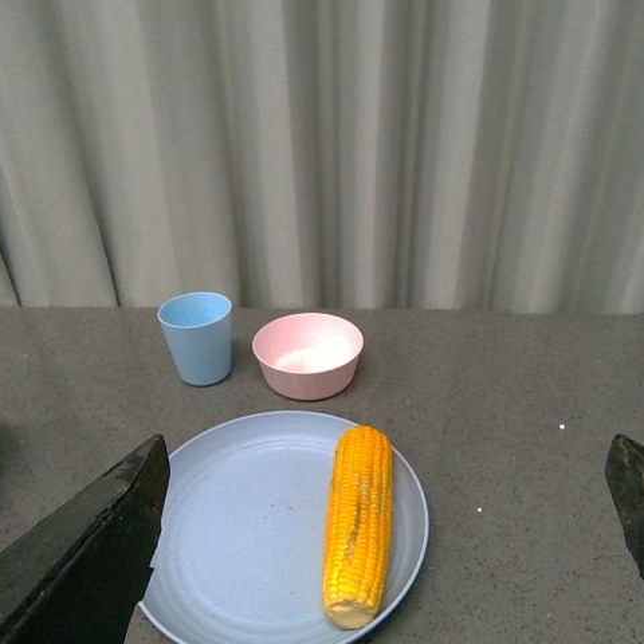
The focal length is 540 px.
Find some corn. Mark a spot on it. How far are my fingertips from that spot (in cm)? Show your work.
Where the fingertips would meet: at (375, 448), depth ≈ 10.0 cm
Corn: at (357, 542), depth ≈ 36.1 cm
Forward = object depth - fingertip depth = 36.1 - 10.0 = 26.1 cm
Right of the fingertips ≈ 0.8 cm
Down from the fingertips ≈ 12.2 cm
Distance = √(forward² + right² + down²) = √(26.1² + 0.8² + 12.2²) = 28.8 cm
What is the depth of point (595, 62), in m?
0.579
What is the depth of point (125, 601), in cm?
8.3
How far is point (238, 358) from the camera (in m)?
0.646
